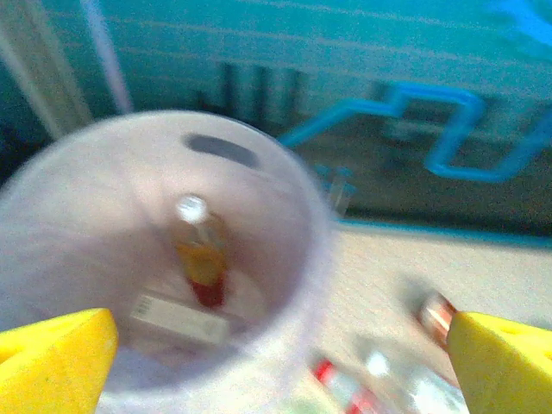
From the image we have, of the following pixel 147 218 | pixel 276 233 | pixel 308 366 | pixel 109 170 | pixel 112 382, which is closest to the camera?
pixel 112 382

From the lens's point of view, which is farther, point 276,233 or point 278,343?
point 276,233

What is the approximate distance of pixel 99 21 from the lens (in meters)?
0.376

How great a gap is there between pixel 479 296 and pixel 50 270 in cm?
63.2

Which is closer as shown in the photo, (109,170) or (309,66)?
(109,170)

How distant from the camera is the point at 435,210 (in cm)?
62.4

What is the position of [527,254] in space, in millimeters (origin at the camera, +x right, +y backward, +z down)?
(483, -638, 91)

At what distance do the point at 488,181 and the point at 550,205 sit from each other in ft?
0.486

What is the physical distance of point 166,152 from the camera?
38.4 cm

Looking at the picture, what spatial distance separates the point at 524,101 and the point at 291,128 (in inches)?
12.06

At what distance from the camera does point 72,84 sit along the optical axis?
44.1 centimetres

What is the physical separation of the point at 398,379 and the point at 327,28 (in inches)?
19.06

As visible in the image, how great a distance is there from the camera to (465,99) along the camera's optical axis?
1.415ft

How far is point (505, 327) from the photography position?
0.079 meters

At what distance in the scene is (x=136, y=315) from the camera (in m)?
0.452

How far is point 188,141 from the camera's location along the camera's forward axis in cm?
37.8

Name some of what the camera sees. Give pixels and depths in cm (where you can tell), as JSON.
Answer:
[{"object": "brown bottle", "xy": [203, 254]}, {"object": "bin", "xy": [103, 207], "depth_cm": 37.5}]

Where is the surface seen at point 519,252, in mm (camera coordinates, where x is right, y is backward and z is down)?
(469, -639, 88)
